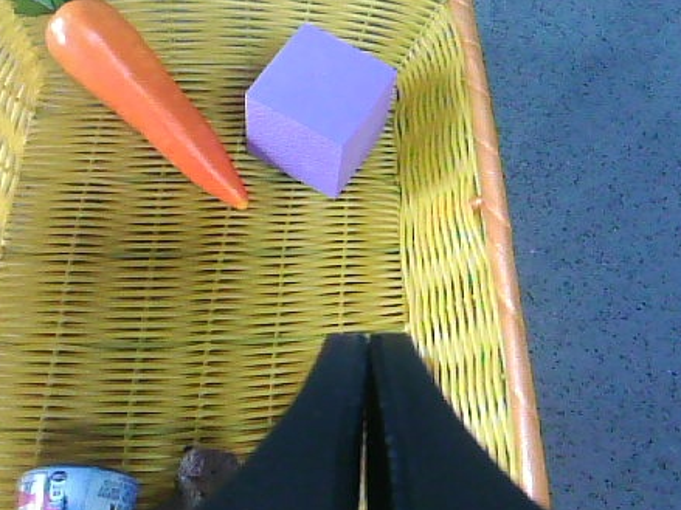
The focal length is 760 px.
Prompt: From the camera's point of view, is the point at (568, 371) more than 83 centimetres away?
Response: no

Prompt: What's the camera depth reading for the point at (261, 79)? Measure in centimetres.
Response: approx. 39.3 centimetres

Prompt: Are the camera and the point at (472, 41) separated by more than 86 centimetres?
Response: no

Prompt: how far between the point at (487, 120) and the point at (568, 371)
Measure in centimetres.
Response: approx. 14.5 centimetres

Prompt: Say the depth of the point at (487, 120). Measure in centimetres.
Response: approx. 40.3 centimetres

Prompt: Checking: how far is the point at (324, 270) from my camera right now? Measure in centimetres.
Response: approx. 42.1 centimetres

